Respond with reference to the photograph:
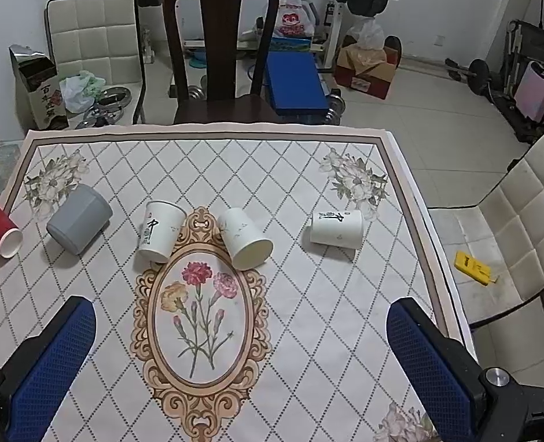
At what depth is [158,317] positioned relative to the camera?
1.725 feet

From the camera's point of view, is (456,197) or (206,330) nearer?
(206,330)

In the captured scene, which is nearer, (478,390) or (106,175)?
(478,390)

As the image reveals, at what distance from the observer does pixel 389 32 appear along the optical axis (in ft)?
7.807

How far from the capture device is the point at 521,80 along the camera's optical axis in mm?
2219

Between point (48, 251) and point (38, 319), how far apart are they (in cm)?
13.4

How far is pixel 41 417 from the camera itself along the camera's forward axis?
7.0cm

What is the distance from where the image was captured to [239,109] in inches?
54.41

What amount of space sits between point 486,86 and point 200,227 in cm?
291.8

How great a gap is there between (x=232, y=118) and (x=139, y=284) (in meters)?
0.939

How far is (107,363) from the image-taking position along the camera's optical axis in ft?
1.538

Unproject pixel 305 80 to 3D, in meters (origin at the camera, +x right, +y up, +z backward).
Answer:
(0.192, 0.752, -1.818)

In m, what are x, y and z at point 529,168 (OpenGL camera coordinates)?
(0.836, 0.151, -0.920)

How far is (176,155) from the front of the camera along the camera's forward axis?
2.381 feet

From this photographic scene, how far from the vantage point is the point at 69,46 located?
1.182 m

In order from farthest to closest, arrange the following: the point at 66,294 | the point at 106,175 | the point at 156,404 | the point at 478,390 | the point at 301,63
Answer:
the point at 301,63 > the point at 106,175 > the point at 66,294 > the point at 156,404 > the point at 478,390

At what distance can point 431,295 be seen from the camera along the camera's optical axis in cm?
60.4

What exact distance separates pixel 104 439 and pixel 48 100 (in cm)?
110.7

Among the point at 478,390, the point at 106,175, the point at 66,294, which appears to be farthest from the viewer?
the point at 106,175

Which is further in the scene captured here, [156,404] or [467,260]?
[467,260]

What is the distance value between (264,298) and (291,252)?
0.100 m

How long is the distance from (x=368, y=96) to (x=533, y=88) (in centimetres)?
139.2

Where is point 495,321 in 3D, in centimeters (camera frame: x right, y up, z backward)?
(100.2, -46.0, -132.0)
